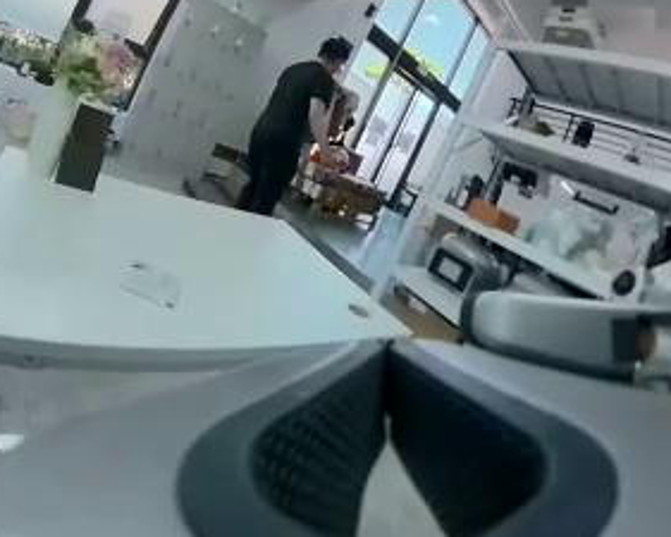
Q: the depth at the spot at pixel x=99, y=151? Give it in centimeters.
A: 65.0 centimeters
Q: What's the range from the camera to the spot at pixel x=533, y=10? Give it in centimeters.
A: 446.2 centimeters
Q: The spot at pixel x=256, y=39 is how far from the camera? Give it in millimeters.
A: 3116 millimeters
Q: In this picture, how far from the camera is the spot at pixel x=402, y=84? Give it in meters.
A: 5.040 meters
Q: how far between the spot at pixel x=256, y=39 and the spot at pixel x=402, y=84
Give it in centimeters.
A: 276.5 centimeters
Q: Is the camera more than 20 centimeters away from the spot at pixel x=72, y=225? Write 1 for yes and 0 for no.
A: 1
